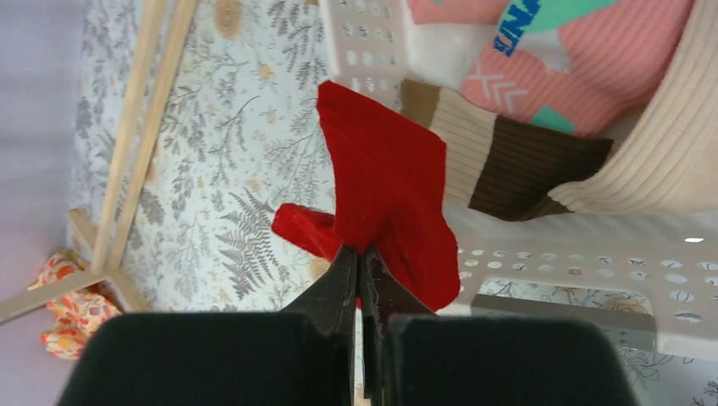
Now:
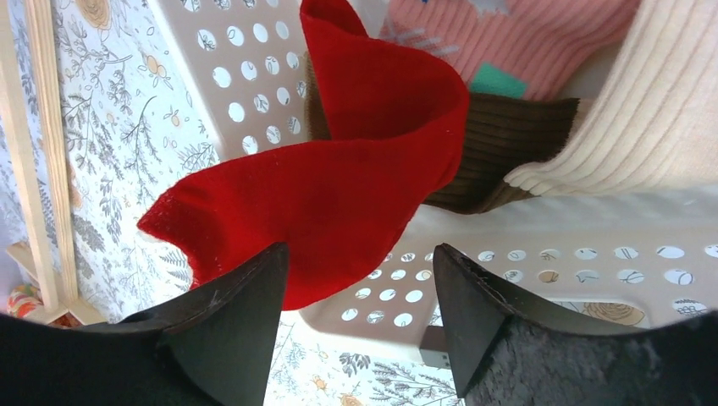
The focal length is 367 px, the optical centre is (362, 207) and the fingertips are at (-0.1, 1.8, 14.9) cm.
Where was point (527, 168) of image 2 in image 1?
[568, 185]
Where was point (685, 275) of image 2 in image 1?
[681, 278]
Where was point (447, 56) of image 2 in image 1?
[517, 97]
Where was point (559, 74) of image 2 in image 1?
[600, 120]
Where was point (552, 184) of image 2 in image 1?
[585, 202]
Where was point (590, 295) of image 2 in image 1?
[607, 285]
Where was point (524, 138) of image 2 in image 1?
[567, 164]
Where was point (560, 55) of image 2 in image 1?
[603, 107]
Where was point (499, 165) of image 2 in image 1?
[545, 184]
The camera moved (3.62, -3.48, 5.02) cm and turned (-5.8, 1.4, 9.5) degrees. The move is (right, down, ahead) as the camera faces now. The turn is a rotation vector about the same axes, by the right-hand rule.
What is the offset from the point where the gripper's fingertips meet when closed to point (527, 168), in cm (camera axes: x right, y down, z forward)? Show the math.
Match in image 1: (568, 185)
Lens distortion: small
Corrected for the turn = (568, 185) rotated by (5.8, -1.4, -9.5) degrees = (550, 115)
Shift in y = 115 - 168 = -53 px
Pixels from centre = 115 - 207 = -92 px
Depth = (focal length × move down - pixels from centre × move ahead) / shift = (367 × (-3.48) - (-92) × 5.02) / (-53) = (-1277.16 - (-461.84)) / (-53) = -815.32 / (-53) = 15.4 cm
Right of the camera = (x - centre x) × depth / focal length = (527 - 362) × 15.4 / 367 = 6.9 cm
Down from the camera = (y - centre y) × depth / focal length = (168 - 207) × 15.4 / 367 = -1.6 cm
Offset = (right, down, depth) - fingertips = (6.9, -1.6, 15.4) - (-0.1, 1.8, 14.9) = (7.0, -3.4, 0.5) cm
Between the fingers? no
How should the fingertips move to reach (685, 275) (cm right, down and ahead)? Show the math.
Match in image 1: (681, 278)
Lens distortion: small
Corrected for the turn = (681, 278) rotated by (5.8, -1.4, -9.5) degrees = (668, 188)
Shift in y = 188 - 275 = -87 px
Pixels from centre = 188 - 207 = -19 px
Depth = (focal length × move down - pixels from centre × move ahead) / shift = (367 × (-3.48) - (-19) × 5.02) / (-87) = (-1277.16 - (-95.38)) / (-87) = -1181.78 / (-87) = 13.6 cm
Right of the camera ≈ 12.1 cm
Down from the camera ≈ 2.6 cm
Offset = (right, down, depth) - fingertips = (12.1, 2.6, 13.6) - (-0.1, 1.8, 14.9) = (12.2, 0.8, -1.3) cm
Between the fingers? no
